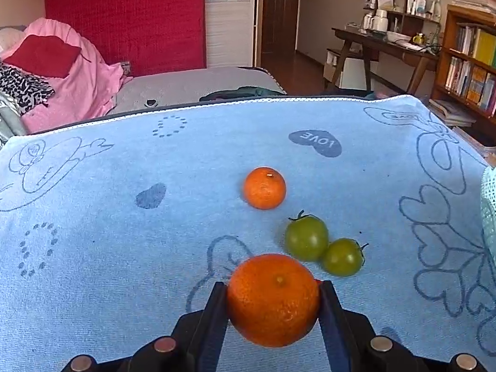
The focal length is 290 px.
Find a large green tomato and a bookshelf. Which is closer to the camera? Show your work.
Large green tomato: at (305, 238), depth ≈ 21.8 cm
Bookshelf: at (494, 92), depth ≈ 114.3 cm
Compare the depths: 21.8 < 114.3
Answer: large green tomato
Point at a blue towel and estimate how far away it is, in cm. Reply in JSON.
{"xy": [93, 232], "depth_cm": 23.0}
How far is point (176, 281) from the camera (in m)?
0.208
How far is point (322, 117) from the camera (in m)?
0.435
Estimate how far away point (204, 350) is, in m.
0.079
